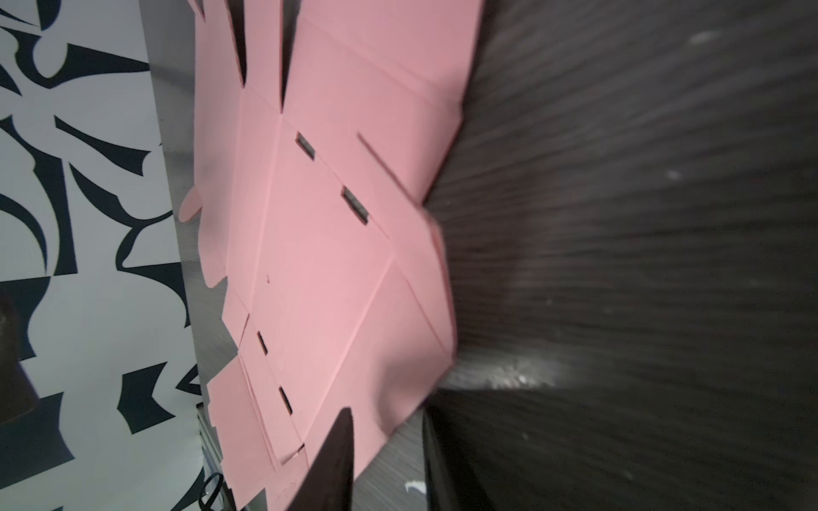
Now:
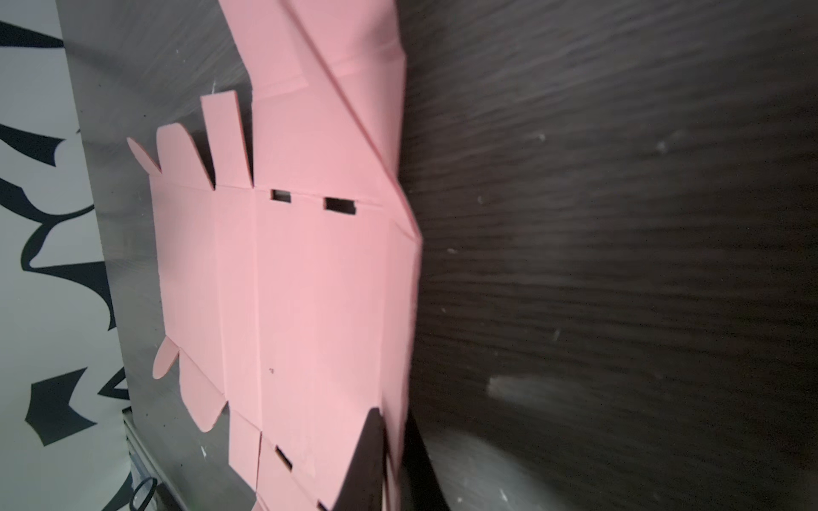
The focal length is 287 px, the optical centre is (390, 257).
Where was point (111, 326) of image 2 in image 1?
[187, 324]
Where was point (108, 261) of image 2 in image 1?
[183, 261]
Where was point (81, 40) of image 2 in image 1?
[158, 50]
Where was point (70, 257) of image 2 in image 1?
[153, 259]
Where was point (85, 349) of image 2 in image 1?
[165, 345]
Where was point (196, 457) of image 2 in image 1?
hidden
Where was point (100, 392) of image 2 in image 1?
[177, 386]
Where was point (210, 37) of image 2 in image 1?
out of view
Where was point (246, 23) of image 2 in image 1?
out of view
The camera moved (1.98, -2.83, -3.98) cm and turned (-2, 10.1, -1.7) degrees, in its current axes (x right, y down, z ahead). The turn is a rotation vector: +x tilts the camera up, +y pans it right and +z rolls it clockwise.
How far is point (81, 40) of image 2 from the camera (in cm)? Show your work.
Match in image 1: (158, 50)
Lens distortion: small, but non-square pixels can throw off triangulation
Depth by eye ≈ 34.5 cm
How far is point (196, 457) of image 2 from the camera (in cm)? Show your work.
Match in image 1: hidden, so can't triangulate
Depth by eye ≈ 28.7 cm
